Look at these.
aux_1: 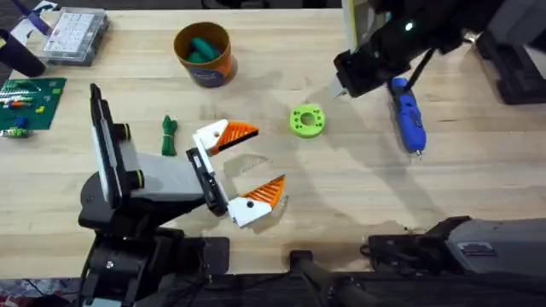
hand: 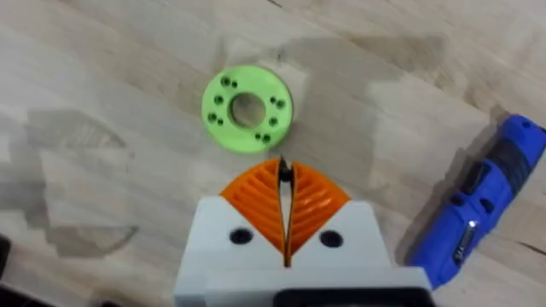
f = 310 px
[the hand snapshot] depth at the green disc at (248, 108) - 32.1 cm.
